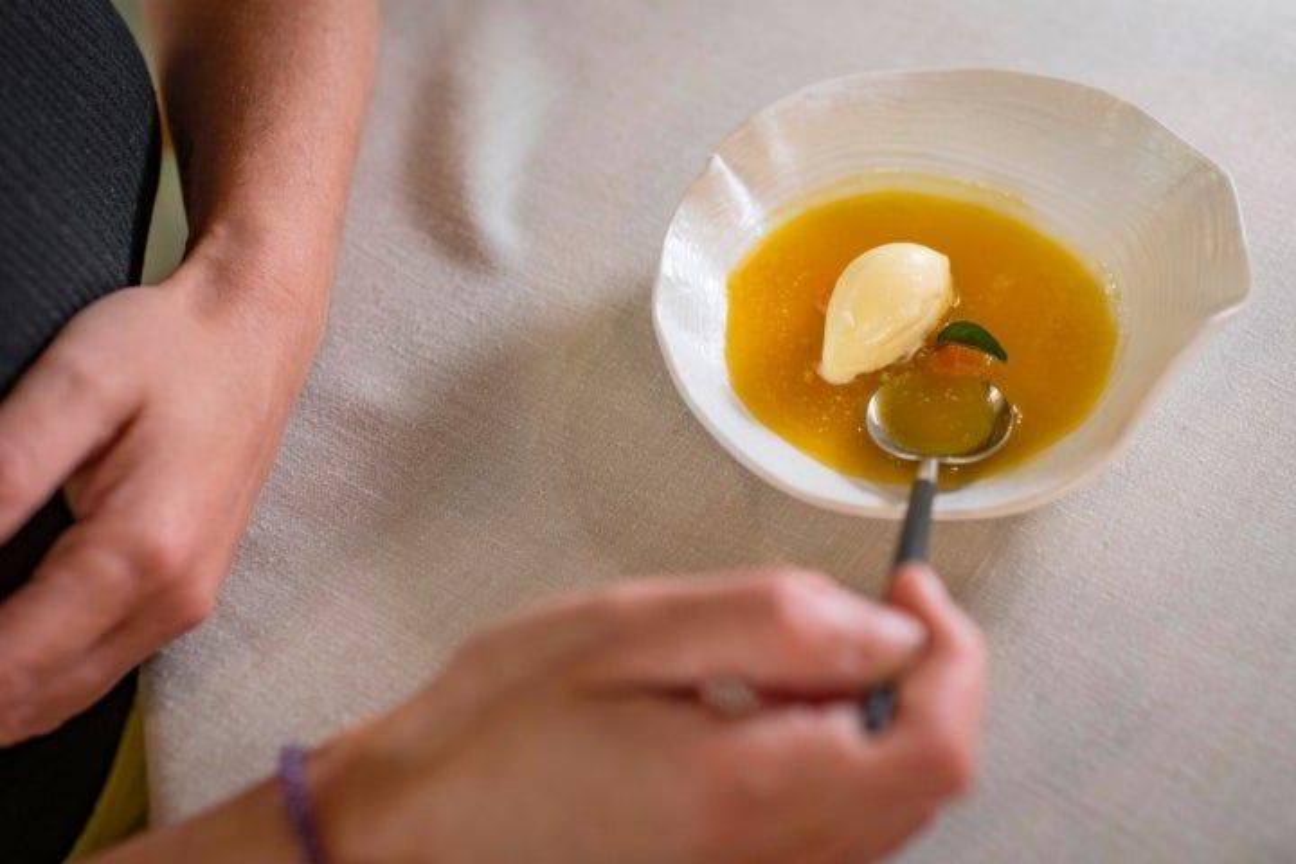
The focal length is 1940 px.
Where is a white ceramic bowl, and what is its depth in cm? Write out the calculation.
Pixel: (999, 168)
Opposite edges: (659, 270), (1237, 227)
Span in the image = √((1237 − 659)² + (270 − 227)²) = 580 px
True span ≈ 17.0 cm
Depth = focal length × true span ÷ span in the image = 1940 × 17.0 ÷ 580 = 56.9 cm
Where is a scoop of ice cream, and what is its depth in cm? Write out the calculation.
Pixel: (884, 308)
Opposite edges: (821, 377), (936, 252)
Span in the image = √((936 − 821)² + (377 − 252)²) = 170 px
True span ≈ 4.8 cm
Depth = focal length × true span ÷ span in the image = 1940 × 4.8 ÷ 170 = 54.8 cm
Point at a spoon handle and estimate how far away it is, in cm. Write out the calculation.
Pixel: (906, 553)
Opposite edges: (873, 729), (931, 459)
Span in the image = √((931 − 873)² + (729 − 459)²) = 276 px
True span ≈ 6.7 cm
Depth = focal length × true span ÷ span in the image = 1940 × 6.7 ÷ 276 = 47.1 cm
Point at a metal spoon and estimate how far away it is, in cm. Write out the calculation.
Pixel: (926, 490)
Opposite edges: (864, 724), (980, 382)
Span in the image = √((980 − 864)² + (724 − 382)²) = 361 px
True span ≈ 9.8 cm
Depth = focal length × true span ÷ span in the image = 1940 × 9.8 ÷ 361 = 52.7 cm
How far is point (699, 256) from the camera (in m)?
0.569
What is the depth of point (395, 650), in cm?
51.6
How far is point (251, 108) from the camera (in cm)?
60.0
